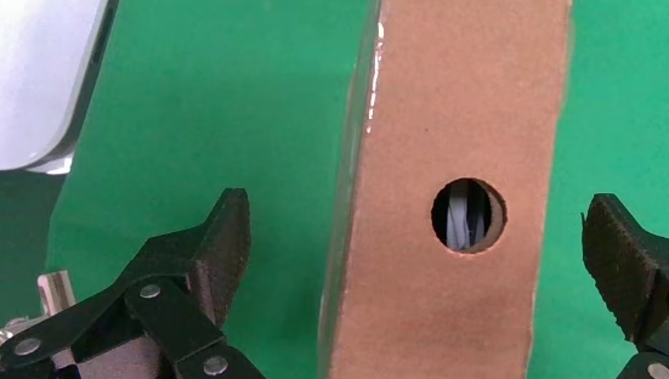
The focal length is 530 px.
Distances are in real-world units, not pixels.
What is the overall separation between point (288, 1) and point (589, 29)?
0.741 ft

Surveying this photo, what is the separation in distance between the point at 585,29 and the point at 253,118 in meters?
0.256

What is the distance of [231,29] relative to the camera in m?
0.389

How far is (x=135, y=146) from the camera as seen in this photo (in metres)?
0.392

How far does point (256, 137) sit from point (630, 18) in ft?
0.965

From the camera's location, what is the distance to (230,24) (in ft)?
1.276

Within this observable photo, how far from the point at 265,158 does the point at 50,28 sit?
0.725 ft

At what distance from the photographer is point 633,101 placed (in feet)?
1.220

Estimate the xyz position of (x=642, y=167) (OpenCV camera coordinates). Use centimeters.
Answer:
(22.6, -1.6, 36.7)

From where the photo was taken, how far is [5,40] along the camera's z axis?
454mm

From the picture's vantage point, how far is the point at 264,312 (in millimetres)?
382

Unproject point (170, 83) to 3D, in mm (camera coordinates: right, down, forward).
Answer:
(-116, -76, 391)

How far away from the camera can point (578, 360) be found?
1.196 ft

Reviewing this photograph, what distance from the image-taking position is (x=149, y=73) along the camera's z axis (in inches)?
15.47

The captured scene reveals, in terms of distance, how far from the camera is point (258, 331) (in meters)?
0.382

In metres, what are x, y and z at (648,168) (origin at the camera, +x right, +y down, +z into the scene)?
(0.231, -0.015, 0.366)

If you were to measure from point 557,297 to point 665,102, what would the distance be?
0.546 feet

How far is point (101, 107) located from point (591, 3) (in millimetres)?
371
